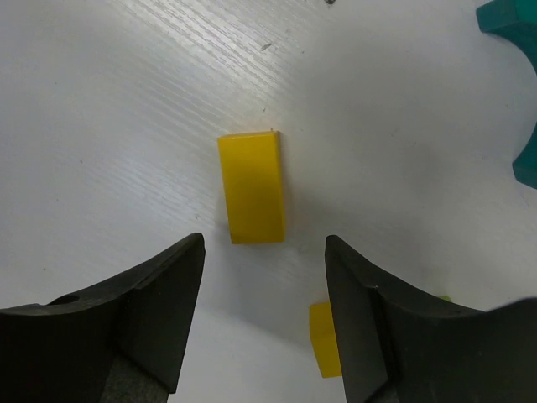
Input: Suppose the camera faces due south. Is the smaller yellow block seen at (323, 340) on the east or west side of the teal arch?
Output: east
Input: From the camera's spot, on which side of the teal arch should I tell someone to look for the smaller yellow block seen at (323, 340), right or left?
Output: left
